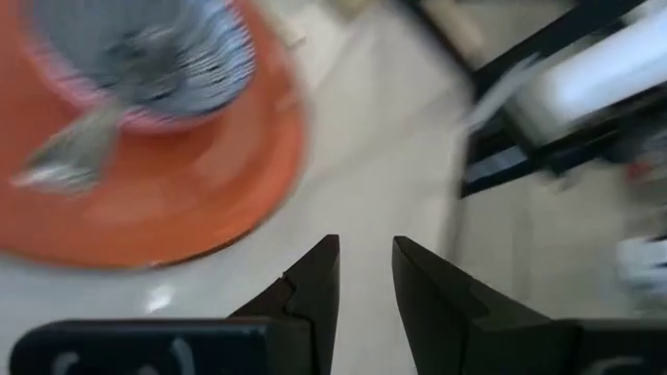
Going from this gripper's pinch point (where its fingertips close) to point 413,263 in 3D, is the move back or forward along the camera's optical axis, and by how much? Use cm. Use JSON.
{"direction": "back", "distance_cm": 2.6}

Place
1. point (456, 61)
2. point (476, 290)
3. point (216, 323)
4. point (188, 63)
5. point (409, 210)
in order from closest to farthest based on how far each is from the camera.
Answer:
point (216, 323) → point (476, 290) → point (188, 63) → point (409, 210) → point (456, 61)

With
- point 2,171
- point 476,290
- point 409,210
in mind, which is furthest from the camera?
point 409,210

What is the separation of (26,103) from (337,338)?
0.263 meters

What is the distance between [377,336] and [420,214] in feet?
0.498

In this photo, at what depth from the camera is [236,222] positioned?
22.9 cm

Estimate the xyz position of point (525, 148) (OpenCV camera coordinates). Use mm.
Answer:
(365, -81, 646)

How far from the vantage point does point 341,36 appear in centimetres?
41.2

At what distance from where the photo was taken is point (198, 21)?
0.236 metres

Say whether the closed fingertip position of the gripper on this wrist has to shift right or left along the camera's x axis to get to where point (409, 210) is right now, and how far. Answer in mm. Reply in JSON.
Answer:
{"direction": "right", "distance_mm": 72}

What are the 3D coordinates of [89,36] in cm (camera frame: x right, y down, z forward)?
(-14.1, -8.8, 19.1)

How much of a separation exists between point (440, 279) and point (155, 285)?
7.87 inches

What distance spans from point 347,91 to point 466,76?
30.0cm

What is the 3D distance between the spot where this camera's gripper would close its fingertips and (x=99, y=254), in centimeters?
14.7

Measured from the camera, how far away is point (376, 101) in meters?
0.413

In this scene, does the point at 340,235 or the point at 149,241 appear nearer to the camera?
the point at 149,241

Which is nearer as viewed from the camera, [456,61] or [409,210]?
[409,210]

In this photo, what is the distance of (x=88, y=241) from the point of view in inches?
6.78

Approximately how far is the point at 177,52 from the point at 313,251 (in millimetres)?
208

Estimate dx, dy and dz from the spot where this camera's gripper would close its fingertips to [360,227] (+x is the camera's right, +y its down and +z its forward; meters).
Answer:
(0.013, 0.017, 0.223)

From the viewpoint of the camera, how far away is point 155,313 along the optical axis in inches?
8.20

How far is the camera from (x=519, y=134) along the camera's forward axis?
24.93 inches

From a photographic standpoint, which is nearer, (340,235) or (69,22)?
(69,22)

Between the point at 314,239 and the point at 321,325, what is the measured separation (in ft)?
0.759

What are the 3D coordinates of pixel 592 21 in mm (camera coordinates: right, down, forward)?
(365, -241, 476)

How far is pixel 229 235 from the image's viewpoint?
8.59 inches

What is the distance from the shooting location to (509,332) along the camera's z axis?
47mm
